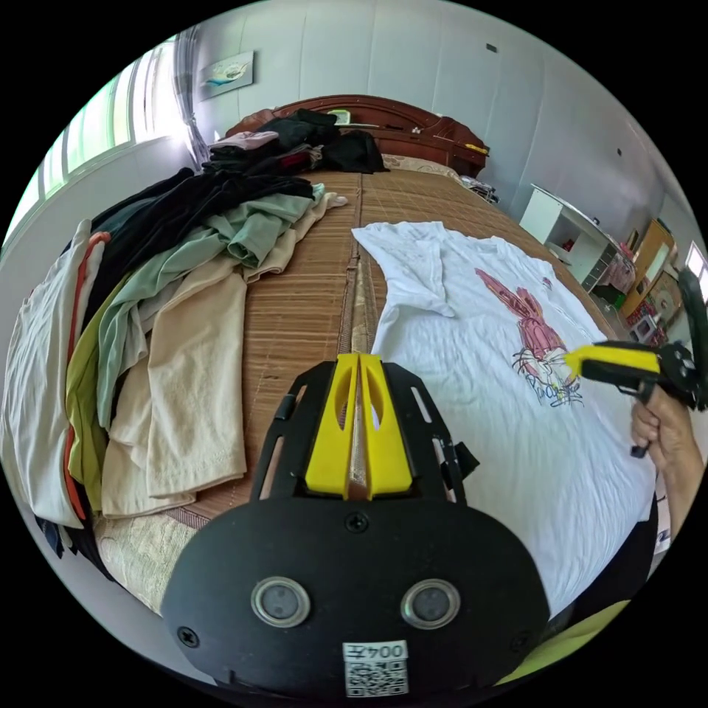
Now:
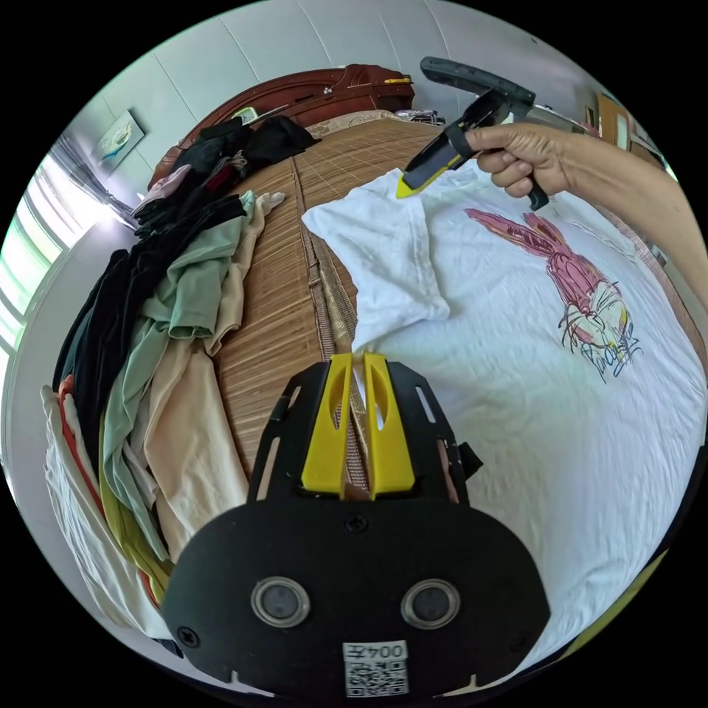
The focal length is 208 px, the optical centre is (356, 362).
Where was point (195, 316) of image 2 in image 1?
[254, 246]
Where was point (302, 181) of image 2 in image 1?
[363, 198]
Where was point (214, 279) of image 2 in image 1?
[274, 231]
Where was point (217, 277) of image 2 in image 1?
[276, 231]
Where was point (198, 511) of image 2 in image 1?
[178, 384]
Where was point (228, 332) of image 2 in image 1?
[269, 272]
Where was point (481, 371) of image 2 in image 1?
[449, 357]
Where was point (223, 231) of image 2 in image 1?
[293, 202]
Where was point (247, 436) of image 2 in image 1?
[256, 342]
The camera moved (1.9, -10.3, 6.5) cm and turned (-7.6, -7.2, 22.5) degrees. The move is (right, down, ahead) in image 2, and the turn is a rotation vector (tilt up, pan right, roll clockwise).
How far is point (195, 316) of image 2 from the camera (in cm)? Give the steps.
In image 1: (254, 246)
Lens distortion: too large to triangulate
Depth by eye: about 24.7 cm
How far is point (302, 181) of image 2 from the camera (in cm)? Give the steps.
In image 1: (363, 198)
Lens distortion: too large to triangulate
Depth by eye: about 52.5 cm
